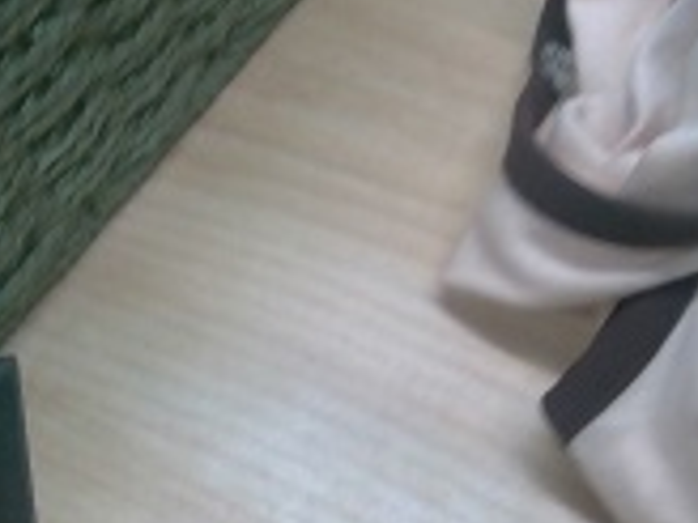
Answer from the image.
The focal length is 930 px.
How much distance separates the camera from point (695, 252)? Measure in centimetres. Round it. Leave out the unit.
15
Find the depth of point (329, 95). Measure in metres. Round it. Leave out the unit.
0.22
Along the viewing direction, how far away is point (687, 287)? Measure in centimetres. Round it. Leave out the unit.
16
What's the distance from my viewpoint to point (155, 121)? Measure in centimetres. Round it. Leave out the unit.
20
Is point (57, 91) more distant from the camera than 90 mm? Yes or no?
yes
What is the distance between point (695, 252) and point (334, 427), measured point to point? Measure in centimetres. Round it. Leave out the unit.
7
